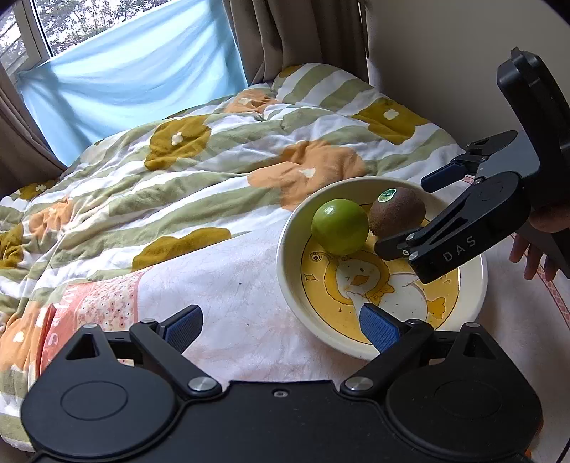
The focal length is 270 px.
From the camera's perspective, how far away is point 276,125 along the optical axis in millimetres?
726

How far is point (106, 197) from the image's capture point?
724mm

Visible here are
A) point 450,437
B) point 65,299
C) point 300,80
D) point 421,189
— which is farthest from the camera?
point 300,80

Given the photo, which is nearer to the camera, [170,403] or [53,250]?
[170,403]

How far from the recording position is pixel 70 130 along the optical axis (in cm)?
101.2

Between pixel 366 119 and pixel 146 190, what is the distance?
706mm

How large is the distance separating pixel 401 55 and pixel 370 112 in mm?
434

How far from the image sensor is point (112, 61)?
34.26 inches

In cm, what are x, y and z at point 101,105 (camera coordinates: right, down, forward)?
(-93.9, -74.4, 100.6)

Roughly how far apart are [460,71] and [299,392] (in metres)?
1.032

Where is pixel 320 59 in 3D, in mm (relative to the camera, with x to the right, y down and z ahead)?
(180, -861, 989)

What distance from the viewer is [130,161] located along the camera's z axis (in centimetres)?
80.9

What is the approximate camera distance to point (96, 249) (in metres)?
0.626

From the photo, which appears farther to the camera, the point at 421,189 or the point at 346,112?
the point at 346,112

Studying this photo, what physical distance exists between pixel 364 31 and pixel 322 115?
0.721 m

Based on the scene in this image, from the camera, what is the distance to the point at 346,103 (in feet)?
2.709

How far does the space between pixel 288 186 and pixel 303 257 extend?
14.32 inches

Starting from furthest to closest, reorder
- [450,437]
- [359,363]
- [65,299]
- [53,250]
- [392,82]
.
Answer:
[392,82]
[53,250]
[65,299]
[359,363]
[450,437]

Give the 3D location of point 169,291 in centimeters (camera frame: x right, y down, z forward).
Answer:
(-12.5, 5.0, 27.6)

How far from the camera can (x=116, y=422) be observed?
41 millimetres

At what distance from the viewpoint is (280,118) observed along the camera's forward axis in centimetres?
74.9

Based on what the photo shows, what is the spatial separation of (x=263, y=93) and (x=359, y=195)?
0.918 meters

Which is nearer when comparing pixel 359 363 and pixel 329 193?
pixel 359 363
